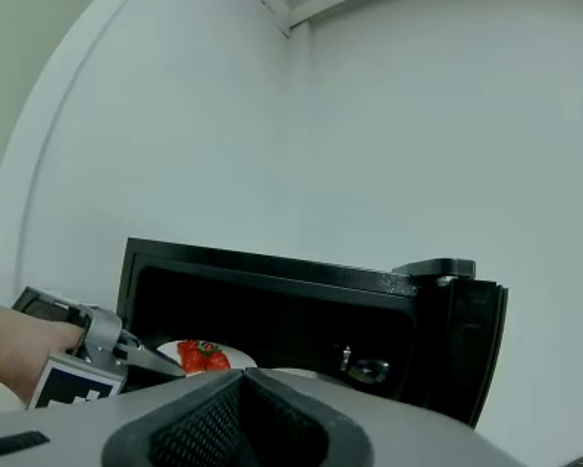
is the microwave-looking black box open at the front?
Yes, it's open
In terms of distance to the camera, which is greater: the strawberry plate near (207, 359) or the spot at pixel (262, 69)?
Probably the spot at pixel (262, 69).
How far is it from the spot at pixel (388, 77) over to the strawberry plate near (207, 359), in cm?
Around 121.9 cm.
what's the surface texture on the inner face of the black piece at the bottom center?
It has a fine mesh-like grid of small bumps or holes.
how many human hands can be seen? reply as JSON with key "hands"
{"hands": 1}
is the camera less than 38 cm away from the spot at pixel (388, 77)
No.
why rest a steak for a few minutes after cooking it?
So it keeps more of its juices
